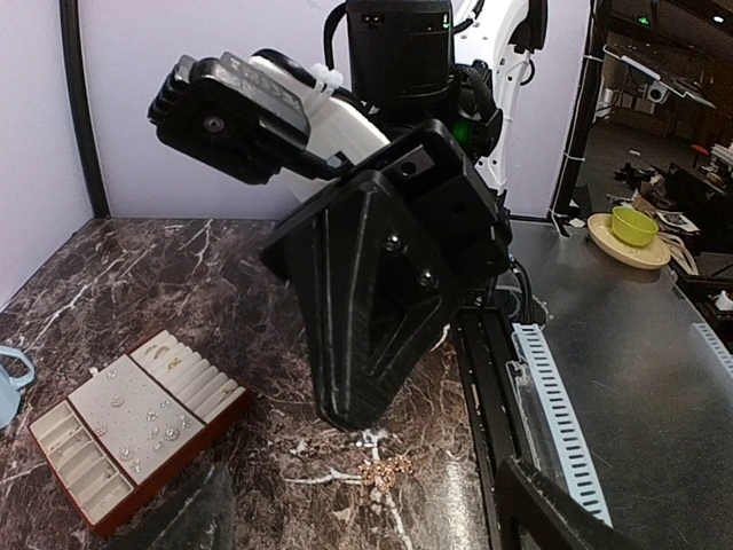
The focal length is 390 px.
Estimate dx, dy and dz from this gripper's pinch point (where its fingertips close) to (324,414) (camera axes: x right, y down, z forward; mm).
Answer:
(-12, -13, 21)

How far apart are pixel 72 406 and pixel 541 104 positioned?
33.49 inches

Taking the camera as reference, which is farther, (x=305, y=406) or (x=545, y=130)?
(x=545, y=130)

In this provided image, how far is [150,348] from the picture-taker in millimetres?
407

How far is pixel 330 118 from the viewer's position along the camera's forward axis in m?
0.149

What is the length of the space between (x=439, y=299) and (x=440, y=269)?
0.039ft

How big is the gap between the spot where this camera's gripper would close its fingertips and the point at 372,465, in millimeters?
271

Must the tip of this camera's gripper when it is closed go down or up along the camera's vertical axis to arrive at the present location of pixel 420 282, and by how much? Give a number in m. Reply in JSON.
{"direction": "up", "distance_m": 0.052}

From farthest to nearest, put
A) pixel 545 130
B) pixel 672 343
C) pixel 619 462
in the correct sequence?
1. pixel 545 130
2. pixel 672 343
3. pixel 619 462

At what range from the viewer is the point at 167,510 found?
0.066 m

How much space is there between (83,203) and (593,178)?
424.0 centimetres

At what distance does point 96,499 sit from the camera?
25.3 cm

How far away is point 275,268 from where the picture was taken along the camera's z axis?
17.8 cm

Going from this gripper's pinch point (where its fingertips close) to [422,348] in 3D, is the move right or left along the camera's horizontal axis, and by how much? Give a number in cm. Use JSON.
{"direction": "right", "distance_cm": 2.1}

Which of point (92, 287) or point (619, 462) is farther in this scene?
point (92, 287)

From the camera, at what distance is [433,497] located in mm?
307

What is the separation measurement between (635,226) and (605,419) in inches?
19.02

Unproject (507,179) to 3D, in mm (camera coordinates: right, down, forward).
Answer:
(302, -196, 733)

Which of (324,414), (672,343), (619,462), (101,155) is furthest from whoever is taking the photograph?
(101,155)

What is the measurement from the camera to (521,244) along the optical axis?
2.222 feet

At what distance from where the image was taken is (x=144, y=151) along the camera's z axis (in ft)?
2.347

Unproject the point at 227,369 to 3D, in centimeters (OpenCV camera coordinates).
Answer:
(-14.7, 10.4, 42.0)

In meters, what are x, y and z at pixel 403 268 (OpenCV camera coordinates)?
(0.018, -0.003, 0.148)

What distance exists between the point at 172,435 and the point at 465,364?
0.329m

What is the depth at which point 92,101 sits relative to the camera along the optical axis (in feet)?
2.120

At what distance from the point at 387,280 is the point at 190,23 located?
69.7 cm

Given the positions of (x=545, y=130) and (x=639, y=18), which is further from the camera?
(x=639, y=18)
